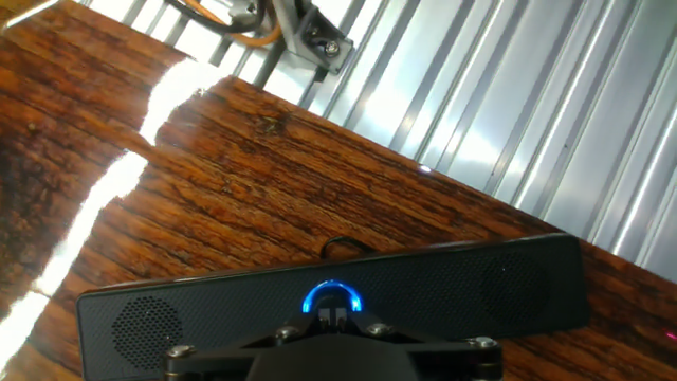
Q: Report the depth value at the surface at column 540, row 22. A rough figure will do.
A: 39 centimeters
Q: Report the depth value at the surface at column 417, row 43. A rough figure will do.
A: 38 centimeters
Q: Find the distance between the surface at column 404, row 50 and the surface at column 284, row 269. A rough figure will do.
A: 20 centimeters
Q: Figure out whether the surface at column 404, row 50 or the surface at column 501, row 248 is nearer the camera.
A: the surface at column 501, row 248
Q: What's the camera depth reading for the surface at column 278, row 255? A rough figure will do.
A: 36 centimeters
Q: How far back from the lens is the surface at column 284, row 269? A rough figure will do.
A: 30 centimeters
Q: how far away is the surface at column 501, row 248 from the surface at column 571, row 258
A rough figure will do.
A: 4 centimeters
Q: The surface at column 571, row 258 — depth? A rough figure will do.
A: 30 centimeters
